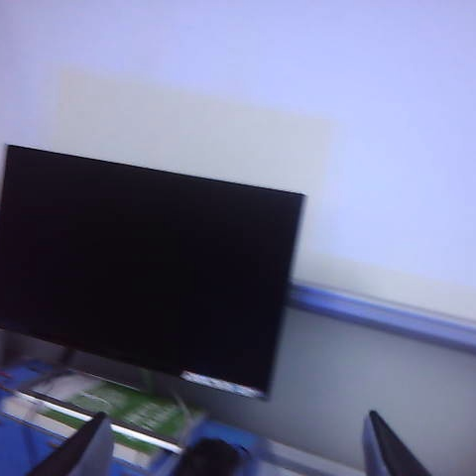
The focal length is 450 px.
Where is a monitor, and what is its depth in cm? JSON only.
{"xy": [141, 263], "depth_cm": 72.7}
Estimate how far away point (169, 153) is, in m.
0.849
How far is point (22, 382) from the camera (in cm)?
78.9
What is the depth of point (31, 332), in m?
0.777
